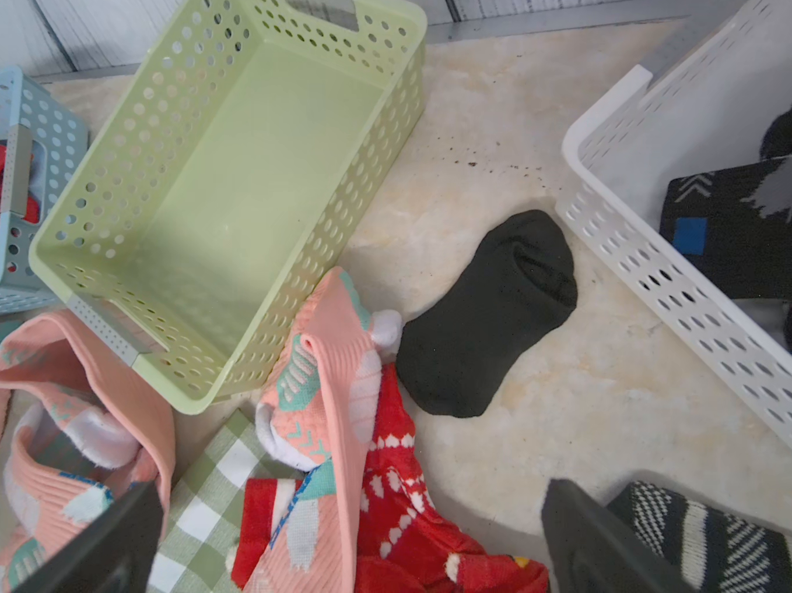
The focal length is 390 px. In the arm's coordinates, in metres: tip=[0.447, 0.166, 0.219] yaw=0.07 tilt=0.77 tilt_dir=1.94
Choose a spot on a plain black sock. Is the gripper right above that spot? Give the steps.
Plain black sock: at (487, 318)
Going straight down, the gripper lands at: (433, 417)
Gap right in the picture ≈ 0.040 m
Gap up in the picture ≈ 0.062 m
Picture right, in the arm's axes = (cos(yaw), sin(yaw)) = (cos(0.07), sin(0.07)) = (0.998, 0.070)
Picture up, in the arm's axes = (-sin(yaw), cos(yaw)) = (-0.070, 0.998)
Move = gap right × picture right + gap up × picture up = 0.040 × (0.998, 0.070) + 0.062 × (-0.070, 0.998) = (0.036, 0.065) m
New position = tip + move = (0.447, 0.166) + (0.036, 0.065) = (0.483, 0.231) m
Distance to move = √(0.036² + 0.065²) = 0.074 m
Lined up (within 0.02 m)? 0.074 ≥ 0.02, so no
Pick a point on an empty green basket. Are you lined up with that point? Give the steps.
Empty green basket: at (228, 165)
Going straight down, the gripper lands at: (433, 417)
Gap right in the picture ≈ -0.182 m
Gap up in the picture ≈ 0.204 m
Picture right, in the arm's axes = (cos(yaw), sin(yaw)) = (cos(0.07), sin(0.07)) = (0.998, 0.070)
Picture up, in the arm's axes = (-sin(yaw), cos(yaw)) = (-0.070, 0.998)
Move = gap right × picture right + gap up × picture up = -0.182 × (0.998, 0.070) + 0.204 × (-0.070, 0.998) = (-0.196, 0.191) m
New position = tip + move = (0.447, 0.166) + (-0.196, 0.191) = (0.251, 0.357) m
Distance to move = √((-0.196)² + 0.191²) = 0.274 m
Lined up (within 0.02 m)? 0.274 ≥ 0.02, so no
